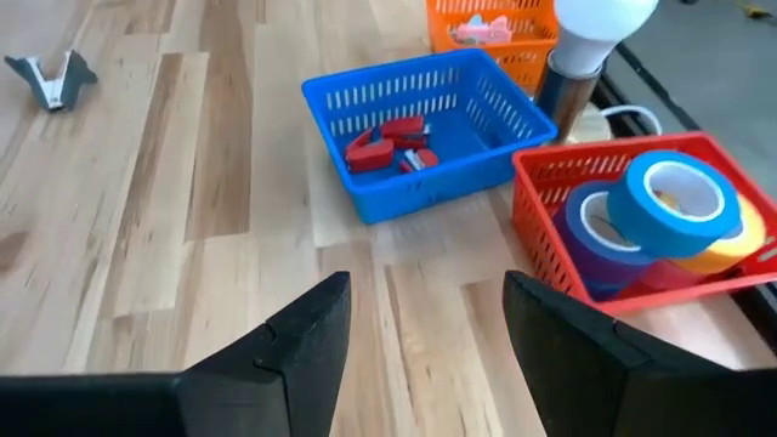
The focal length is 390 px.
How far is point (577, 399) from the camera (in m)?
0.071
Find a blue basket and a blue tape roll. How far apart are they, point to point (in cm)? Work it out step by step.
Blue basket: pixel (452, 86), depth: about 34.0 cm
Blue tape roll: pixel (673, 232), depth: about 20.5 cm
Difference in the image plane: about 15.6 cm
Depth difference = 34.0 - 20.5 = 13.5 cm
Total distance = sqrt(difference in the image plane^2 + depth difference^2) = sqrt(15.6^2 + 13.5^2) = 20.6 cm
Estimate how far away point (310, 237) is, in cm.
27.7
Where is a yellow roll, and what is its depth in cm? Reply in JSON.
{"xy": [732, 248], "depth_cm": 22.7}
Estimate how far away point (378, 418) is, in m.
0.213
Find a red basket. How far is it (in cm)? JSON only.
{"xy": [554, 169], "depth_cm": 27.2}
